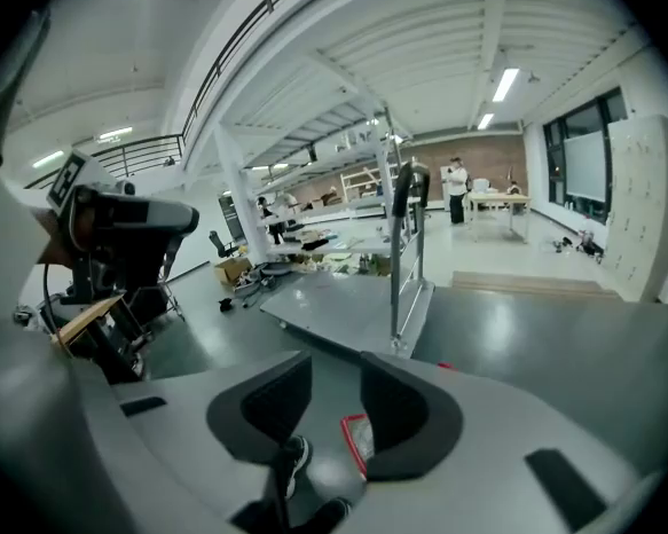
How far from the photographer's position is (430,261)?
2.380 metres

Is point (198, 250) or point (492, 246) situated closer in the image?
point (492, 246)

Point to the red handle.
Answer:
(351,440)

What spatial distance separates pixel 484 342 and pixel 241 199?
9.702ft

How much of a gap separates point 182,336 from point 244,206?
1.858 m

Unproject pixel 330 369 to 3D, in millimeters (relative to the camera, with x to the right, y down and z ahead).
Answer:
(-18, 557, 854)

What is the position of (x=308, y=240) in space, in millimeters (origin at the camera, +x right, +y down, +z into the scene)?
(-306, -329, 2072)

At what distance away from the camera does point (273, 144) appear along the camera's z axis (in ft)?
5.303

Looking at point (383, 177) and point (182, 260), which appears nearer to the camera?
point (383, 177)

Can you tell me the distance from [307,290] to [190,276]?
4.574 metres

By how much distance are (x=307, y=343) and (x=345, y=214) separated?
6.473 metres

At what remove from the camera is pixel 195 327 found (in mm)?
1540

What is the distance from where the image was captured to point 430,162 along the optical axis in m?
4.702

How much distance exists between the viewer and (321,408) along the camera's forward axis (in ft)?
2.169

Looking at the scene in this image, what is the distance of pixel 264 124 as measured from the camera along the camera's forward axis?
270.8 centimetres

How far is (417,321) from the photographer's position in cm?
76.7

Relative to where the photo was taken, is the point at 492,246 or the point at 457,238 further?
the point at 457,238

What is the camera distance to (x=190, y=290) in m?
2.827
